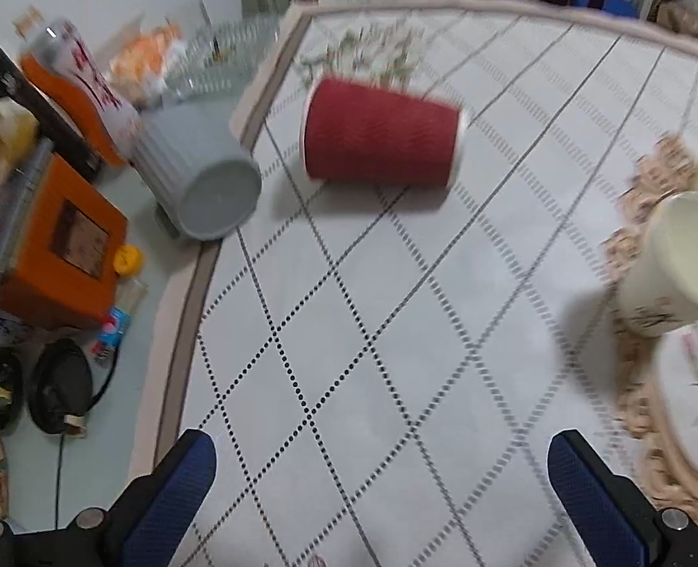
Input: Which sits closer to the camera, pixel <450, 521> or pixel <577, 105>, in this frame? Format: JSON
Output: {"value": "pixel <450, 521>"}
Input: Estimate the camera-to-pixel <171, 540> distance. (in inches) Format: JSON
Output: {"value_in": 3.0}
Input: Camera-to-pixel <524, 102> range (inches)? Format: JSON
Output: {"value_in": 13.1}
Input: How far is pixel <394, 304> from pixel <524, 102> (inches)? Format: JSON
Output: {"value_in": 9.4}
